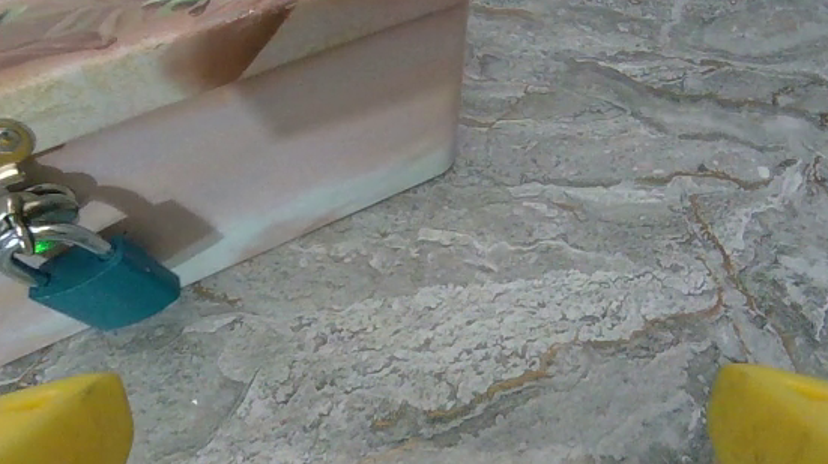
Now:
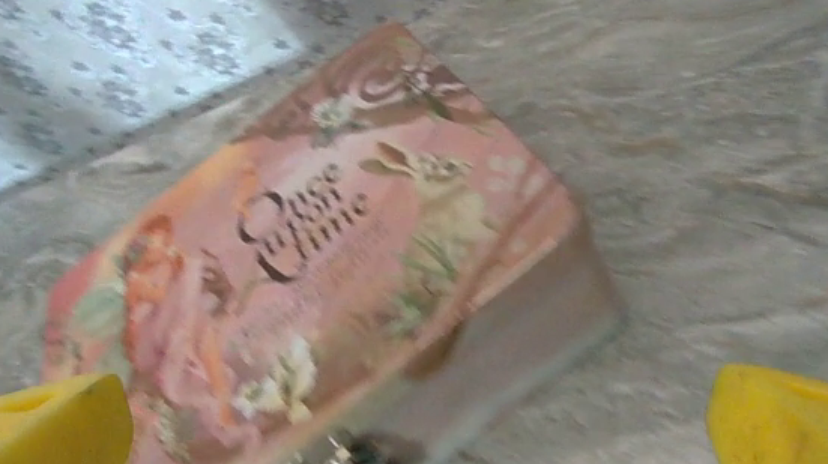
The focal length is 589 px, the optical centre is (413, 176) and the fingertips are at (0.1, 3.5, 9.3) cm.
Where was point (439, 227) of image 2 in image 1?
out of view
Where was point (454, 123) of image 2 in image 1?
out of view
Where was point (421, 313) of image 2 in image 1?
out of view
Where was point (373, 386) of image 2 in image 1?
[103, 61]
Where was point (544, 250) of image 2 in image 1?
out of view
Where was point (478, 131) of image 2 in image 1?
out of view
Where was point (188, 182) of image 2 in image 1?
out of view
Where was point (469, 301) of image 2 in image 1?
out of view
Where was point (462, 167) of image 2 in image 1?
out of view
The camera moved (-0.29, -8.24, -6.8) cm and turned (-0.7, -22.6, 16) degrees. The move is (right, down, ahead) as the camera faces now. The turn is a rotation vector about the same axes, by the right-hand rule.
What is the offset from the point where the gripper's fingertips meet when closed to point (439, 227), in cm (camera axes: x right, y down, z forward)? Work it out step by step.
In image 1: out of view, so can't triangulate
Estimated depth ≈ 21.8 cm
Right of the camera = (x - centre x) · depth / focal length = (439 - 413) · 21.8 / 589 = 1.0 cm
Down from the camera = (y - centre y) · depth / focal length = (227 - 176) · 21.8 / 589 = 1.9 cm
From the fingertips = (right, down, depth) - fingertips = (1.0, 1.9, 21.8) - (0.1, 3.5, 9.3) = (0.9, -1.6, 12.5) cm
Between the fingers? no
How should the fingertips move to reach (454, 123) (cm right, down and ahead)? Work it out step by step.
In image 1: out of view, so can't triangulate
Estimated depth ≈ 24.5 cm
Right of the camera = (x - centre x) · depth / focal length = (454 - 413) · 24.5 / 589 = 1.7 cm
Down from the camera = (y - centre y) · depth / focal length = (123 - 176) · 24.5 / 589 = -2.2 cm
From the fingertips = (right, down, depth) - fingertips = (1.7, -2.2, 24.5) - (0.1, 3.5, 9.3) = (1.6, -5.7, 15.2) cm
Between the fingers? no
